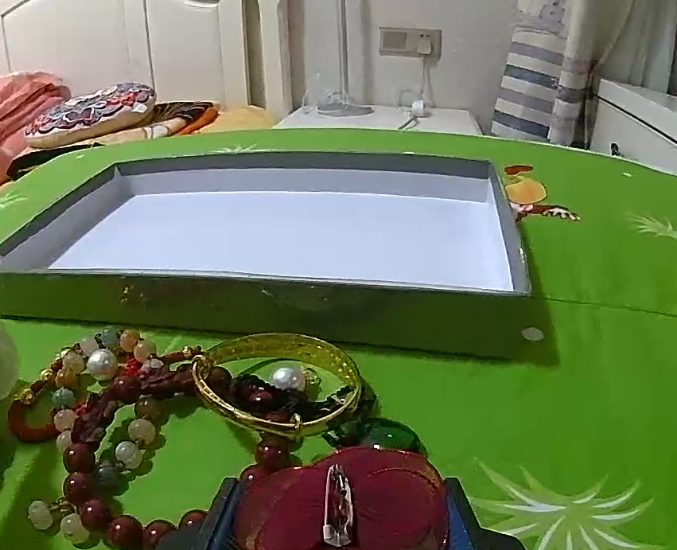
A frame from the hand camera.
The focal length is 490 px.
Query: In this picture, how far from the camera is the red brooch at (344,524), in centimetres?
Result: 9.1
Query: In this picture, how far from the camera is the beads at (114,452), in centimetres?
Result: 15.9
Query: In this picture, how far from the camera is the spot at pixel (564,339), in centimetres?
Result: 20.6
Query: In this picture, how far from the camera is the spot at pixel (250,153), in centimetres?
Result: 36.1
Query: In this picture, how far from the camera is the spot at pixel (257,41), in centimetres?
Result: 135.6
Query: In this picture, how far from the camera is the spot at pixel (564,320), in centimetres?
Result: 21.8
Query: i need the depth for the spot at pixel (468,243)
Use centimetres.
Result: 27.7
Query: How far into the scene is the spot at pixel (498,381), counting from the camera, in centimetres?
Result: 18.5
